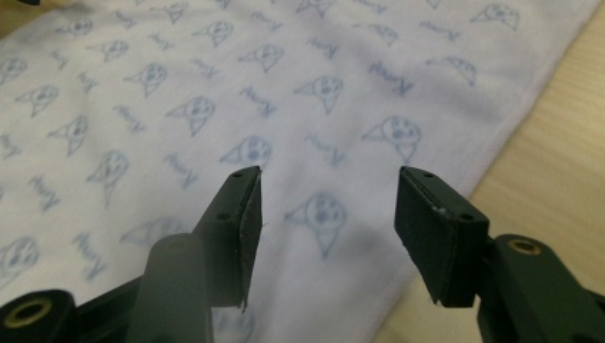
- measured depth of the spot at pixel [333, 262]: 13.4 cm
- the spot at pixel [133, 252] range from camera: 14.7 cm
- real distance the spot at pixel [445, 115] to the spot at pixel [423, 299]: 9.7 cm
- distance from camera to the spot at pixel [287, 92]: 18.9 cm
- farther one between the spot at pixel [445, 115] and the spot at pixel [498, 212]: the spot at pixel [445, 115]
- distance camera to the spot at pixel [423, 299]: 12.2 cm
